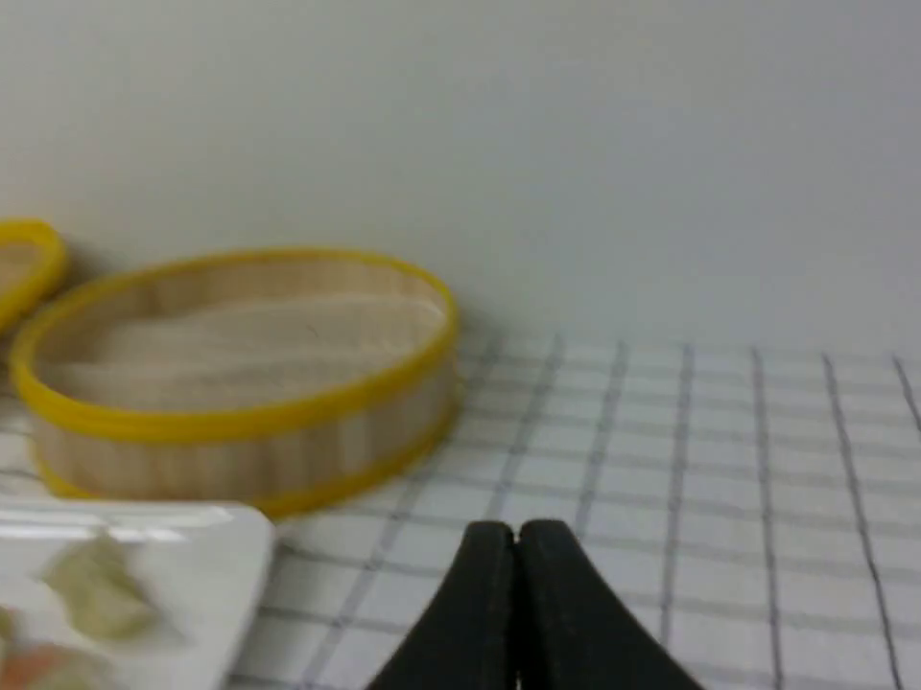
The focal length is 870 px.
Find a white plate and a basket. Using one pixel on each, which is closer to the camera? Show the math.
White plate: pixel (201, 552), depth ≈ 41.2 cm
Basket: pixel (235, 377), depth ≈ 54.0 cm
Depths: 41.2 < 54.0
Closer to the camera: white plate
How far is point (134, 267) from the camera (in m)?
0.717
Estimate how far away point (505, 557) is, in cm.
10.2
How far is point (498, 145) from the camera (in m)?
0.597
